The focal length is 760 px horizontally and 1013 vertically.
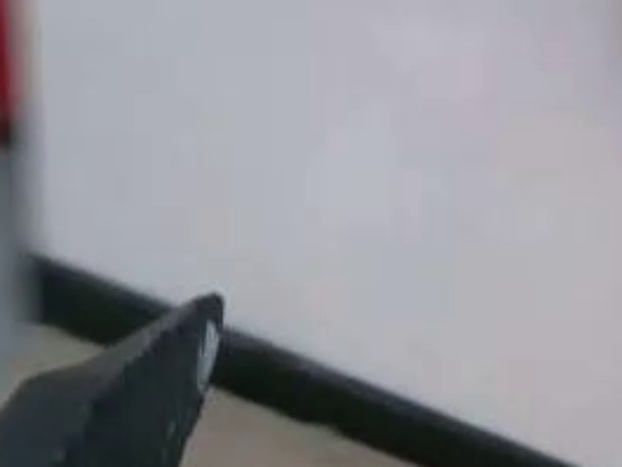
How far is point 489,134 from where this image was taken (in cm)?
53.4

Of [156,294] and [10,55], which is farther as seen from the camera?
[10,55]

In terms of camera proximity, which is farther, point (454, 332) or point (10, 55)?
point (10, 55)

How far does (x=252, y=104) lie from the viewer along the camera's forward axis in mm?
586

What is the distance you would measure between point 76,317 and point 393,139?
32.6 cm

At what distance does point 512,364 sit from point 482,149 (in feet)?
0.483

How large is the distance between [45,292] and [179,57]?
0.230m

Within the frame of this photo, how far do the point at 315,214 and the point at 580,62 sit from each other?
22.2 centimetres

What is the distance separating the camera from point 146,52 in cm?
59.6

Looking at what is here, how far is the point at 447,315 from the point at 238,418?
0.204 meters

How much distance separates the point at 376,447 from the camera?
67.5 cm

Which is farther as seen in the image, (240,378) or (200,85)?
(240,378)

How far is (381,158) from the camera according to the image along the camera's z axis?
0.568 metres

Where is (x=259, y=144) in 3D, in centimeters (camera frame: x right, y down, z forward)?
(-3.5, -4.9, 59.7)

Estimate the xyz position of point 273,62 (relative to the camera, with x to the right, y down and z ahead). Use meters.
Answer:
(-0.023, -0.090, 0.566)

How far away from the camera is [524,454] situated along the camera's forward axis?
0.632 metres

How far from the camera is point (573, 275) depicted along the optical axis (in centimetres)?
55.3

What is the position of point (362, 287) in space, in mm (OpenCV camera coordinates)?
(44, 33, 620)

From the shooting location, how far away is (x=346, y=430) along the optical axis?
0.677m

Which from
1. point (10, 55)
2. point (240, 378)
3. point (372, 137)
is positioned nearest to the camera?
point (372, 137)

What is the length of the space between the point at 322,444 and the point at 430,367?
4.55 inches

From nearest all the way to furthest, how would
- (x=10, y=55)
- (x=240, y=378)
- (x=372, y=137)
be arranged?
(x=372, y=137), (x=240, y=378), (x=10, y=55)

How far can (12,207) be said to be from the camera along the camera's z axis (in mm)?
842
